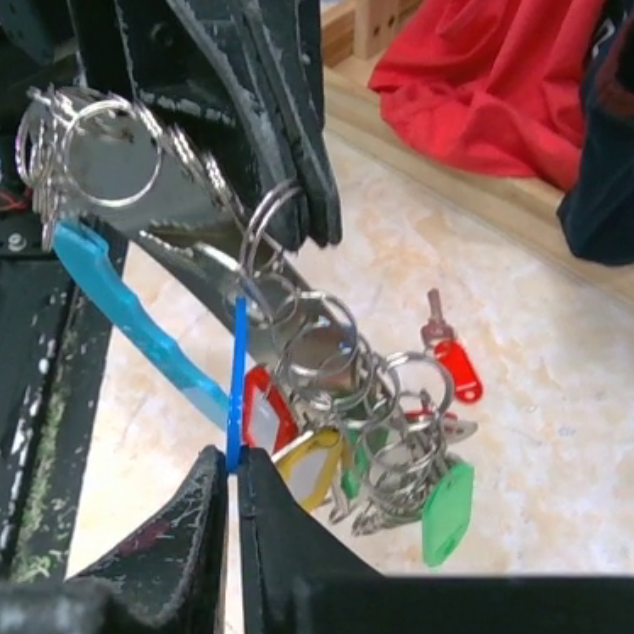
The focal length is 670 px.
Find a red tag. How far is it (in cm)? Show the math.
Position in the image: (450, 353)
Opposite edges: (444, 342), (475, 402)
Apparent size = √((475 - 444)² + (402 - 342)²) = 68 px
True size ≈ 4.7 cm
Distance = focal length · true size / apparent size = 670 · 4.7 / 68 = 46.3 cm
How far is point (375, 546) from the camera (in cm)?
39.4
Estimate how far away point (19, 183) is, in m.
0.561
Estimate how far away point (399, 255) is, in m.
0.509
